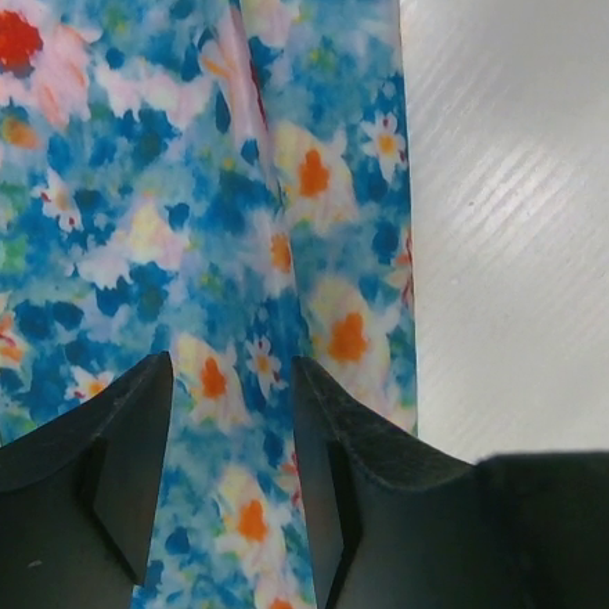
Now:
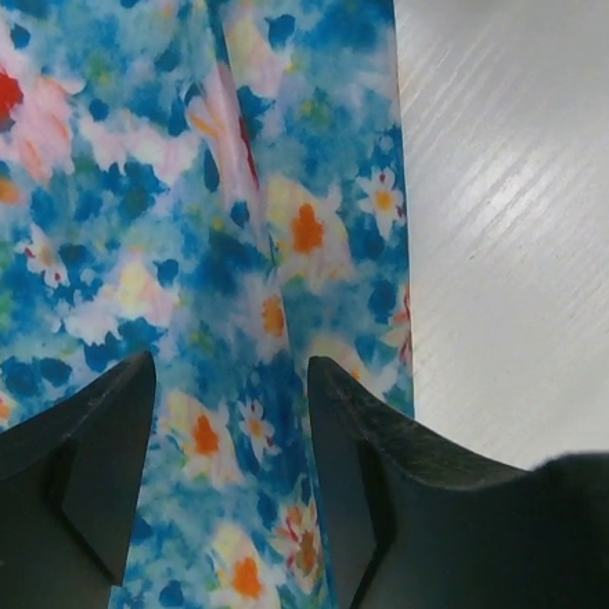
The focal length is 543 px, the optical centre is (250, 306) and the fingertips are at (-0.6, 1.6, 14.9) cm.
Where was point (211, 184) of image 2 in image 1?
[222, 126]
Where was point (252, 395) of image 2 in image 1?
[260, 331]
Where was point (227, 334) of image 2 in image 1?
[236, 273]
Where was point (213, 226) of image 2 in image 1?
[224, 167]
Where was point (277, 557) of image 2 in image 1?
[282, 495]
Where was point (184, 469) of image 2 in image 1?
[192, 414]
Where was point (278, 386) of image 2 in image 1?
[286, 320]
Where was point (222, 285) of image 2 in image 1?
[231, 225]
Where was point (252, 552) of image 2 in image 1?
[258, 494]
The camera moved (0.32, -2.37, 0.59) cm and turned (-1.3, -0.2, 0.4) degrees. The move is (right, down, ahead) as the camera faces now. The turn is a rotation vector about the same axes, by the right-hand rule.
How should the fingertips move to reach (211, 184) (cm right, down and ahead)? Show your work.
In image 1: (222, 126)
Lens distortion: small
Corrected for the turn = (222, 126) rotated by (1.3, 0.2, -0.4) degrees = (222, 112)
Disparity in y = 112 − 184 = -72 px
Pixels from centre = 112 − 306 = -194 px
Depth = (focal length × move down − pixels from centre × move ahead) ÷ disparity = (543 × (-2.37) − (-194) × 0.59) ÷ (-72) = (-1286.91 − (-114.46)) ÷ (-72) = -1172.45 ÷ (-72) = 16.3 cm
Right of the camera = (x − centre x) × depth ÷ focal length = (211 − 250) × 16.3 ÷ 543 = -1.2 cm
Down from the camera = (y − centre y) × depth ÷ focal length = (184 − 306) × 16.3 ÷ 543 = -3.7 cm
From the fingertips = (right, down, depth) − fingertips = (-1.2, -3.7, 16.3) − (-0.6, 1.6, 14.9) = (-0.6, -5.3, 1.4) cm
If I closed now, would that point be between the fingertips? no
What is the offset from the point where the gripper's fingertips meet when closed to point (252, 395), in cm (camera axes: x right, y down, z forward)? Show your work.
In image 1: (260, 331)
Lens distortion: small
Corrected for the turn = (260, 331) rotated by (1.3, 0.2, -0.4) degrees = (262, 319)
Disparity in y = 319 − 395 = -76 px
Pixels from centre = 319 − 306 = 13 px
Depth = (focal length × move down − pixels from centre × move ahead) ÷ disparity = (543 × (-2.37) − 13 × 0.59) ÷ (-76) = (-1286.91 − 7.67) ÷ (-76) = -1294.58 ÷ (-76) = 17.0 cm
Right of the camera = (x − centre x) × depth ÷ focal length = (252 − 250) × 17.0 ÷ 543 = 0.1 cm
Down from the camera = (y − centre y) × depth ÷ focal length = (395 − 306) × 17.0 ÷ 543 = 2.8 cm
From the fingertips = (right, down, depth) − fingertips = (0.1, 2.8, 17.0) − (-0.6, 1.6, 14.9) = (0.7, 1.2, 2.1) cm
If I closed now, would that point be between the fingertips? no
